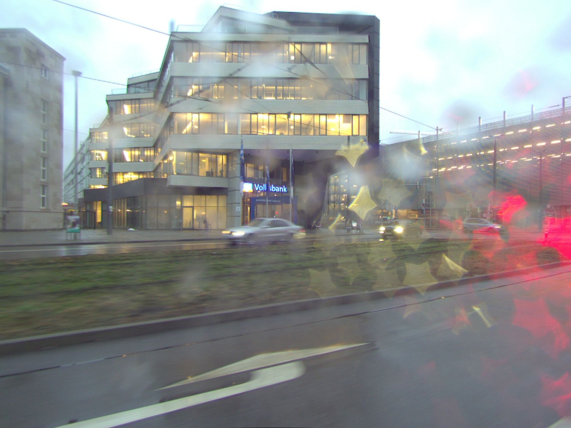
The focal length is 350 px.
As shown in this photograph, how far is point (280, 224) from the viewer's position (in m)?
20.0

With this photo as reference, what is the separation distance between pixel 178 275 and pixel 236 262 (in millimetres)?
2482

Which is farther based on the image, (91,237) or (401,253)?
(91,237)

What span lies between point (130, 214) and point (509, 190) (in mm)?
78821

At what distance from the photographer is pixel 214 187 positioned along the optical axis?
3931cm

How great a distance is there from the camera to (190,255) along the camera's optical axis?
1246 cm

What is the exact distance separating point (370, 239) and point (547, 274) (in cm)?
1211

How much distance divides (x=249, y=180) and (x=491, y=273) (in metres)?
33.4

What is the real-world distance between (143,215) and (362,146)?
2519 centimetres

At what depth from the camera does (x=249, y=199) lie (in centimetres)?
3825

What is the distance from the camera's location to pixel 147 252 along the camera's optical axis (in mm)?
12944

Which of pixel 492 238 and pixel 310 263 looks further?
pixel 492 238

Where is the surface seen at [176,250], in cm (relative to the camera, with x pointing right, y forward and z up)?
(-435, 1379, -138)

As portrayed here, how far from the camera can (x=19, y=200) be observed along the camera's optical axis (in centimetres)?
2720

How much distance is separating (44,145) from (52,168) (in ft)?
6.41

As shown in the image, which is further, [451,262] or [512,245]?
[512,245]

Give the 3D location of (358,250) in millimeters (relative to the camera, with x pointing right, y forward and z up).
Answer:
(2936, 14321, -1405)

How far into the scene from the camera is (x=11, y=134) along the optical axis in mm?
27186

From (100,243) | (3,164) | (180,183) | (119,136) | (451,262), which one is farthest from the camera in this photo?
(119,136)

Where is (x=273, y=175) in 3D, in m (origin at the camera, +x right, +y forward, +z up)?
(-1.58, 44.79, 4.69)

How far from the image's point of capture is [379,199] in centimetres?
3584

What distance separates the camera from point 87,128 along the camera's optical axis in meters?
74.3

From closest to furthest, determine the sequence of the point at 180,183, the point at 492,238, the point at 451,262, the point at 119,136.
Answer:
the point at 451,262 → the point at 492,238 → the point at 180,183 → the point at 119,136
